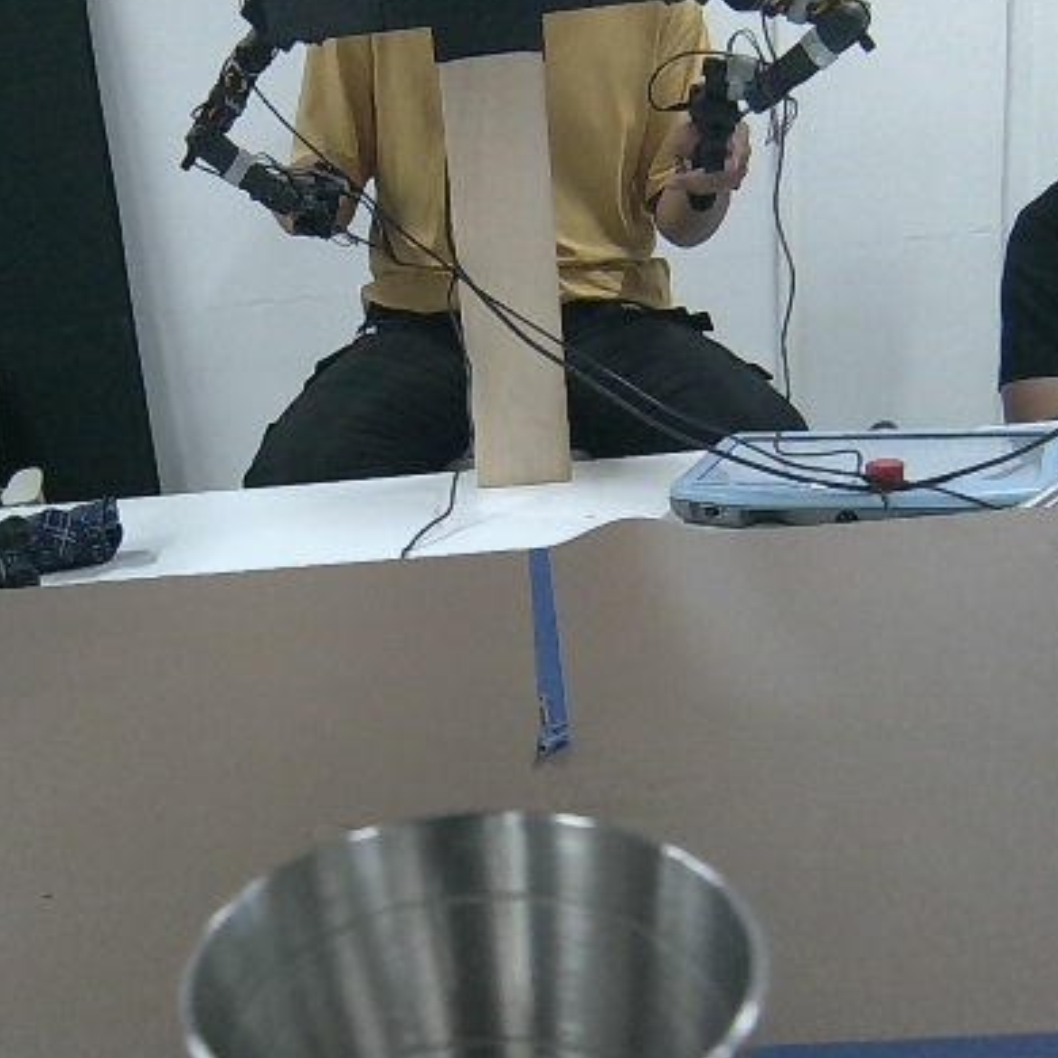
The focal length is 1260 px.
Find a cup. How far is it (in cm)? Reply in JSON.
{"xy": [470, 1024], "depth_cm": 12.6}
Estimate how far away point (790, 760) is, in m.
0.390
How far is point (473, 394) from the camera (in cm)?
122.2
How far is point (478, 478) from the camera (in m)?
1.247
